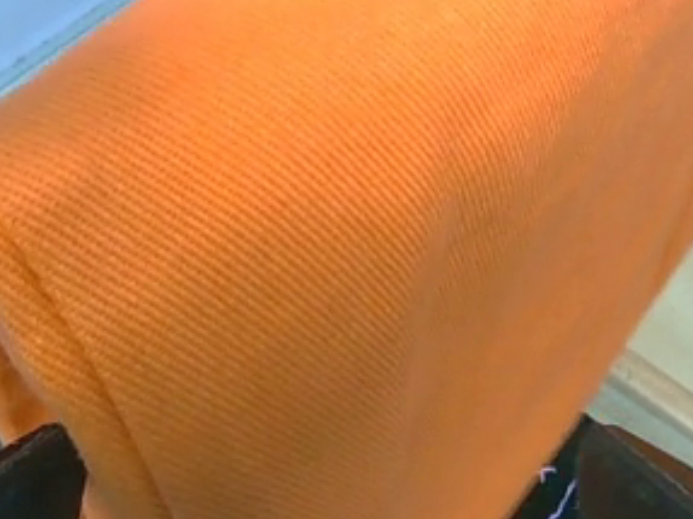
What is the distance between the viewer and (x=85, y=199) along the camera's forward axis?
11.4 cm

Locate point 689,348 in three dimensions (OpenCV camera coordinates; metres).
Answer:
(0.184, 0.048, 0.505)

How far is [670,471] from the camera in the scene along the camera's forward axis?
0.385ft

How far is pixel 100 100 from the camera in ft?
0.39

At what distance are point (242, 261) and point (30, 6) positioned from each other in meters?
0.59

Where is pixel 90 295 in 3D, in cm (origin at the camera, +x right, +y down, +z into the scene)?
(-3.1, 0.4, 11.3)

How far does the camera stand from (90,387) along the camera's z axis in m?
0.12

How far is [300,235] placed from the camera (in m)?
0.13

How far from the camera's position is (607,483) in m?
0.13

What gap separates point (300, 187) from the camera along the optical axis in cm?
12.7

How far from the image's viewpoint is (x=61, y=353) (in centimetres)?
11.4

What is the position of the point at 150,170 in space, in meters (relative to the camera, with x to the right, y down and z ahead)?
(-0.024, -0.011, 0.119)

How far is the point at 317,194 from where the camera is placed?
0.13m
